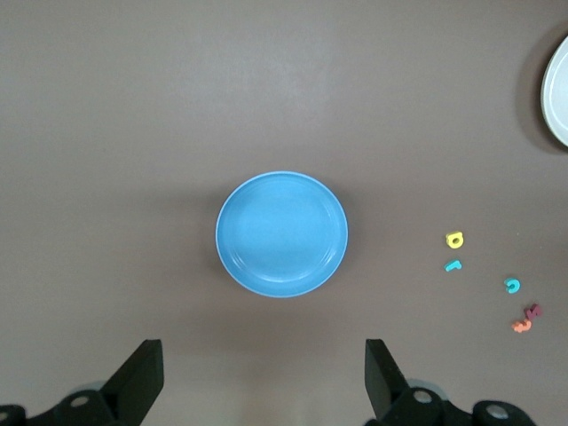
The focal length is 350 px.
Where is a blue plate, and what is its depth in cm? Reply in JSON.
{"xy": [280, 235], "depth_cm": 53.6}
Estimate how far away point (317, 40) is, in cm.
47.5
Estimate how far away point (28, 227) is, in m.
0.515
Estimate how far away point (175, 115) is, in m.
0.489
